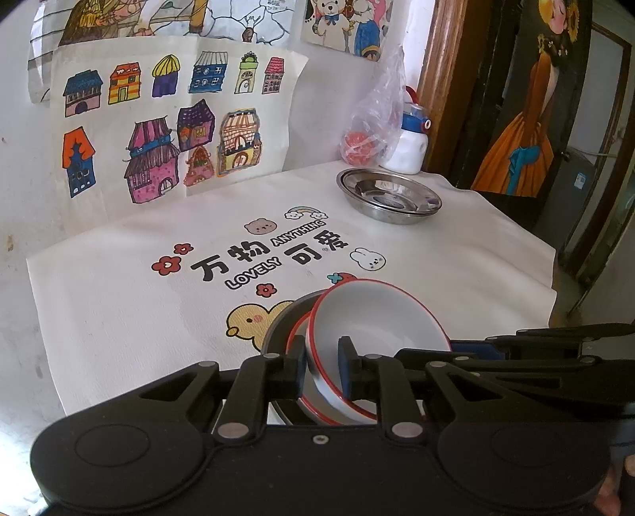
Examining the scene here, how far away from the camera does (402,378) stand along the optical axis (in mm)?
85

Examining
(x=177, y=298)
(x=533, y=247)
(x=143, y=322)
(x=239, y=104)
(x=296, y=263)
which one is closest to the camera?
(x=143, y=322)

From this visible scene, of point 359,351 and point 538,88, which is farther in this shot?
point 538,88

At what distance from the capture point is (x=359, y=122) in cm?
54.1

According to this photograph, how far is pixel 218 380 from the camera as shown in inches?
3.47

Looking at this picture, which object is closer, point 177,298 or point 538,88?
point 177,298

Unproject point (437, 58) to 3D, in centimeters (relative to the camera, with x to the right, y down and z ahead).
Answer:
(27.2, -49.4, 51.0)

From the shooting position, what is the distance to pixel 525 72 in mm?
643

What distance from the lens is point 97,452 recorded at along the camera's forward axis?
1.62 inches

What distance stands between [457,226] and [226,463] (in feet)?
1.583

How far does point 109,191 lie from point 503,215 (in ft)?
2.337

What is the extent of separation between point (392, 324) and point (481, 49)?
2.826 feet

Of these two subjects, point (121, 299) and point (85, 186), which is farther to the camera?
point (85, 186)

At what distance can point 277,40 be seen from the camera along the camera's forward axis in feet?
1.122

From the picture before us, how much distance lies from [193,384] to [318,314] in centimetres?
8.1

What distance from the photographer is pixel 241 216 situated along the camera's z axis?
366 millimetres

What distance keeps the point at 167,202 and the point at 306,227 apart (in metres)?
0.200

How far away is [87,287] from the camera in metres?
0.226

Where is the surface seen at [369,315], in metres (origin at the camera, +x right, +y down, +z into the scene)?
(0.030, 0.025, 0.175)

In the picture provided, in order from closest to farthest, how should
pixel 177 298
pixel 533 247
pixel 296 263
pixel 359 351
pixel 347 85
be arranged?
pixel 359 351
pixel 177 298
pixel 296 263
pixel 533 247
pixel 347 85

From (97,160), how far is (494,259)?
0.547 metres

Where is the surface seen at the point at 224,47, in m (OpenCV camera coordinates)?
(-0.126, -0.301, 0.294)

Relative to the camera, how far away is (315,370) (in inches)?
4.93
